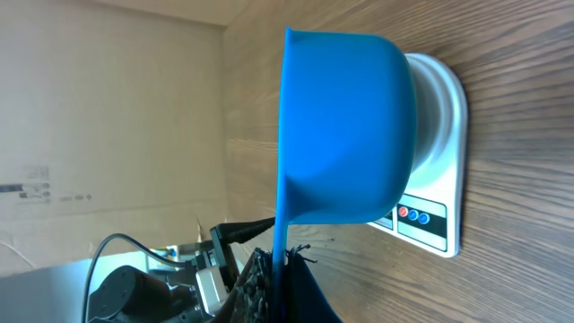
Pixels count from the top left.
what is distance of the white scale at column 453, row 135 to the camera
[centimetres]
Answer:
28.5 cm.
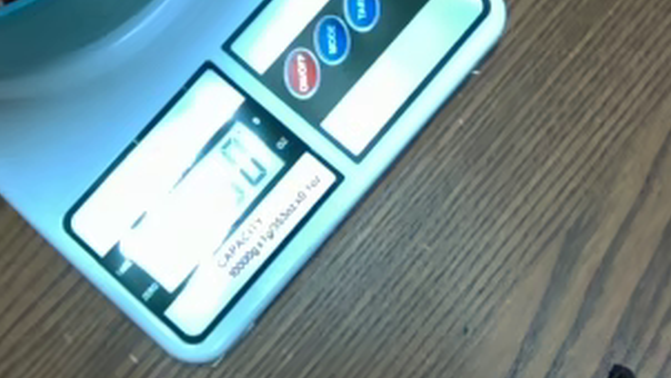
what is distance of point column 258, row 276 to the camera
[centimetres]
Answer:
21.4 cm.
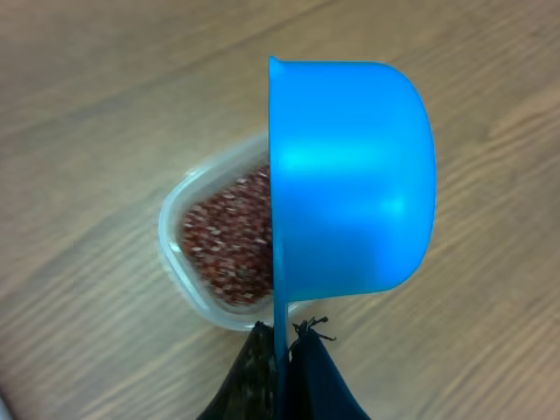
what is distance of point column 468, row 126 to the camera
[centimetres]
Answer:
38.4 cm.
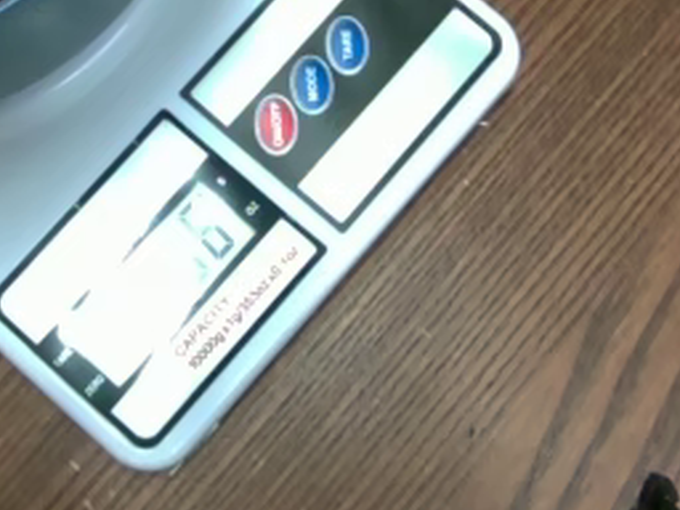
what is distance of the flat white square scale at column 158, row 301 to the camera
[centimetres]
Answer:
21.3 cm.
